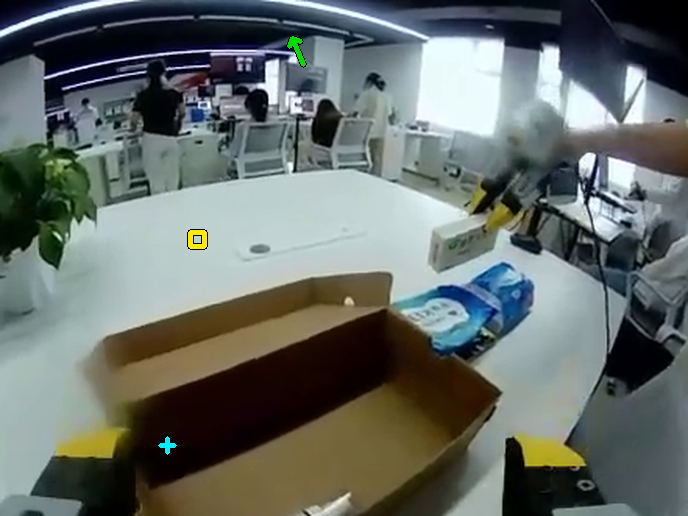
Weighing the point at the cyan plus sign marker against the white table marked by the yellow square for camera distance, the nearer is the point at the cyan plus sign marker.
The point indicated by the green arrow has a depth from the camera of 530 centimeters.
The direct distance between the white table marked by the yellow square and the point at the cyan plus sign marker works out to 52 centimeters.
